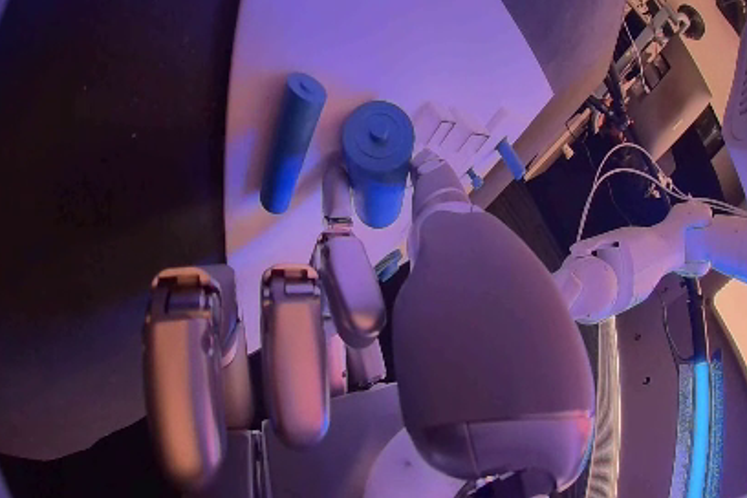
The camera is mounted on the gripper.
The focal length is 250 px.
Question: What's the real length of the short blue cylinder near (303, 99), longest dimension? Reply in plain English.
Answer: The real-world length of the short blue cylinder near (303, 99) comes to approximately 4.9 cm.

